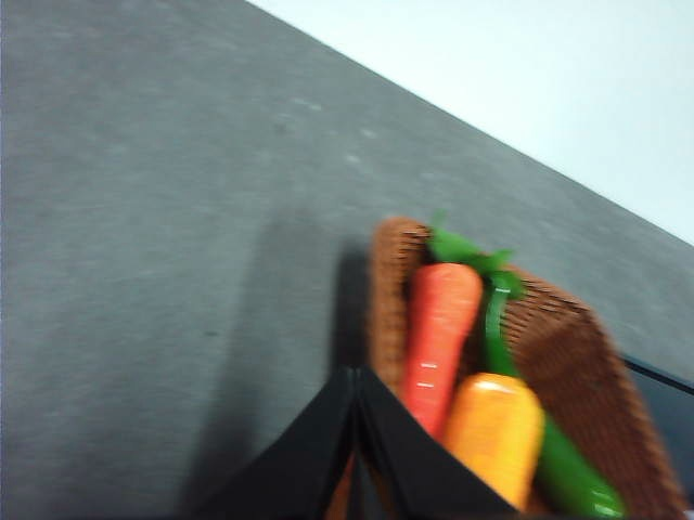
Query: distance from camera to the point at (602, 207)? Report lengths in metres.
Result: 0.818m.
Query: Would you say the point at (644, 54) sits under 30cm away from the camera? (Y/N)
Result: N.
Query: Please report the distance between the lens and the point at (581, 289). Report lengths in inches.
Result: 21.9in.
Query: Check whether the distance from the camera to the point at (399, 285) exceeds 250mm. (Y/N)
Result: Y.
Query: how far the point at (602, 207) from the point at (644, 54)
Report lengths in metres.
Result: 0.238m.
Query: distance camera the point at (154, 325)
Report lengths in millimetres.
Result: 259mm.
